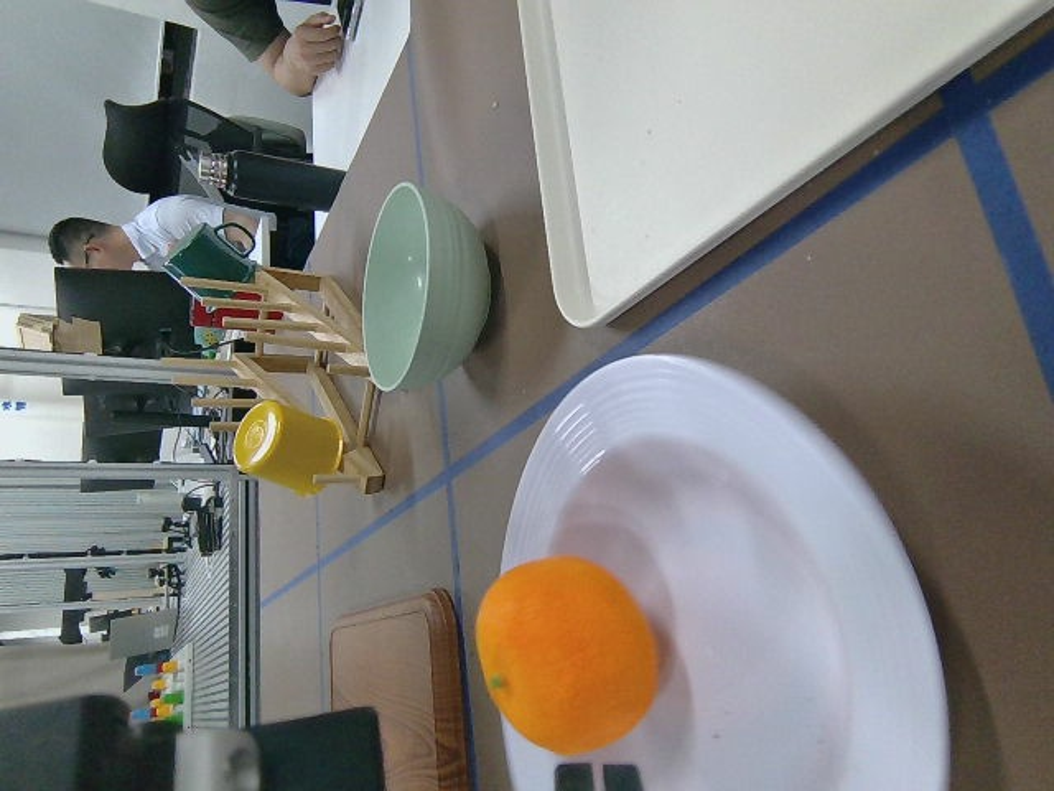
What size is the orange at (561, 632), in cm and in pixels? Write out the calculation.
Actual span ≈ 7.1 cm
Edges: (541, 560), (595, 749)
Apparent span = √((595 − 541)² + (749 − 560)²) = 197 px
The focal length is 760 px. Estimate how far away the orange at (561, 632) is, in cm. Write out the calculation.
Depth = focal length × actual span / apparent span = 760 × 7.1 / 197 = 27.4 cm
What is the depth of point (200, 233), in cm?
77.6
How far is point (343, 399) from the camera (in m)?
0.796
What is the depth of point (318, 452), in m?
0.673
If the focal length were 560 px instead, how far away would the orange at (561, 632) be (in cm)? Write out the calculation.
Depth = focal length × actual span / apparent span = 560 × 7.1 / 197 = 20.2 cm
